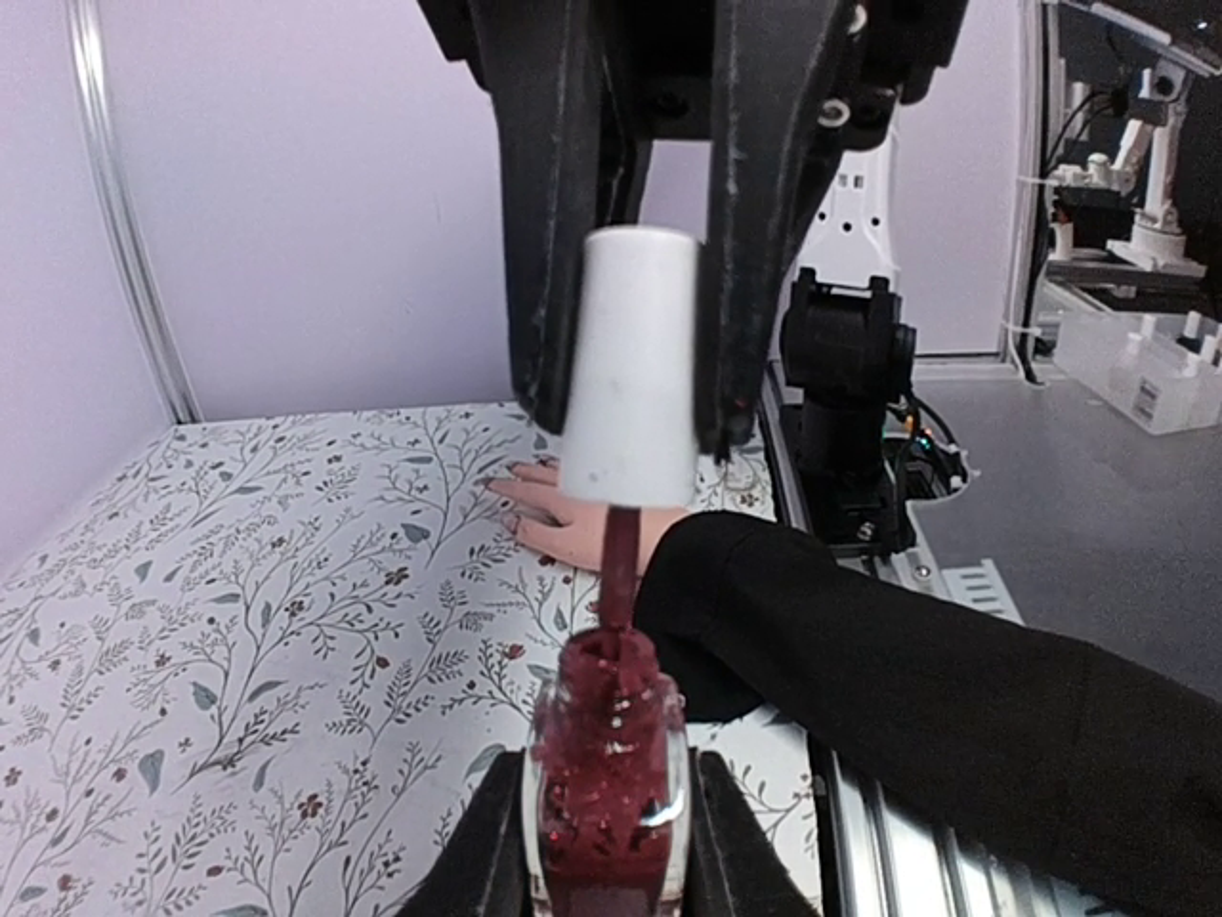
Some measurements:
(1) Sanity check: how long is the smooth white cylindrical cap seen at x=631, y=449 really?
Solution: 3.0 centimetres
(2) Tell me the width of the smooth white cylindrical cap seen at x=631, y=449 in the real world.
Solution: 1.3 centimetres
